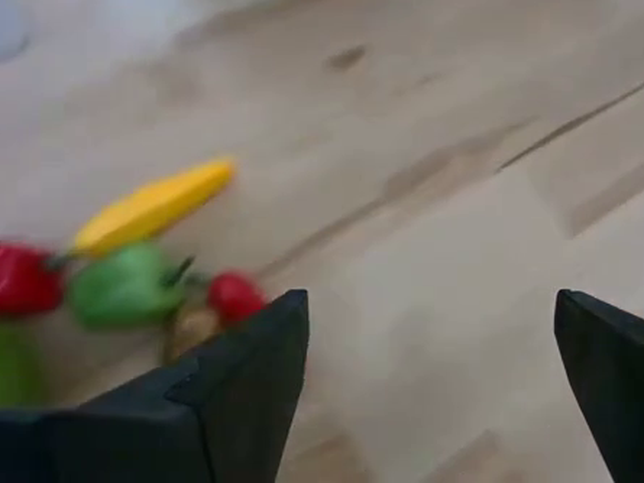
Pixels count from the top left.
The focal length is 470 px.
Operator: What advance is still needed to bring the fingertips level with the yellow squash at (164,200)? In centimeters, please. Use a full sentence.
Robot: Along the gripper's pointing direction, the yellow squash at (164,200) lies ahead of the fingertips by 7.3cm.
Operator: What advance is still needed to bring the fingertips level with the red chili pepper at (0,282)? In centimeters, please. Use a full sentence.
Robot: Along the gripper's pointing direction, the red chili pepper at (0,282) lies ahead of the fingertips by 4.1cm.
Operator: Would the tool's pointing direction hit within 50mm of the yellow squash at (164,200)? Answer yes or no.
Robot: no
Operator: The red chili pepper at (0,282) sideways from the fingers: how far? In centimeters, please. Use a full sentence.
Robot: The sideways correction needed to align the end effector with the red chili pepper at (0,282) is 14.0cm to the left.
